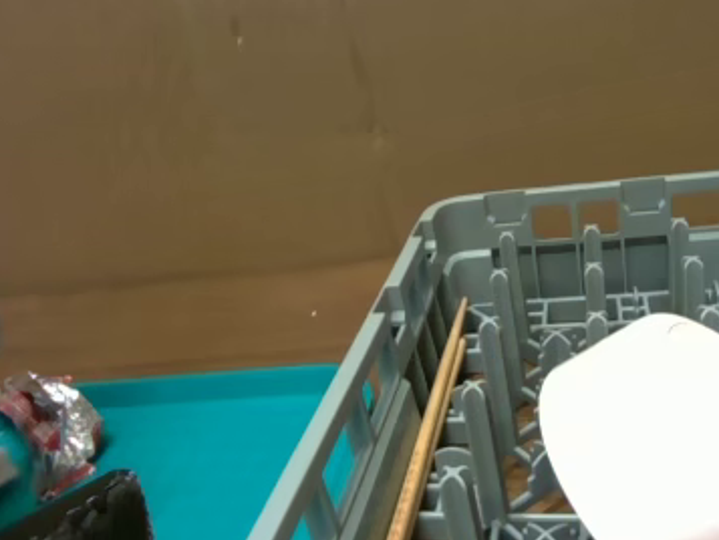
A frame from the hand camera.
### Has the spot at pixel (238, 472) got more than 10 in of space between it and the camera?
Yes.

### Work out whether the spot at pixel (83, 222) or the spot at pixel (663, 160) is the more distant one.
The spot at pixel (83, 222).

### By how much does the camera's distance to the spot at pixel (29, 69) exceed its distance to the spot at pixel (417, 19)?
4.4 in.

